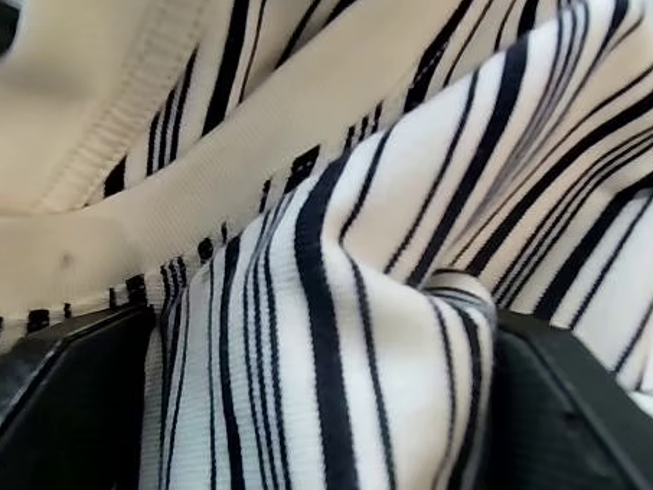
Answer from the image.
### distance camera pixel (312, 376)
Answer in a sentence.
Looking through the camera, pixel (312, 376) is about 2.5 inches away.

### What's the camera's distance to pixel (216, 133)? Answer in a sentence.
Pixel (216, 133) lies at roughly 3.5 inches from the camera.

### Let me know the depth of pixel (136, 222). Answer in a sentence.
The photo places pixel (136, 222) at a depth of 3.5 inches.

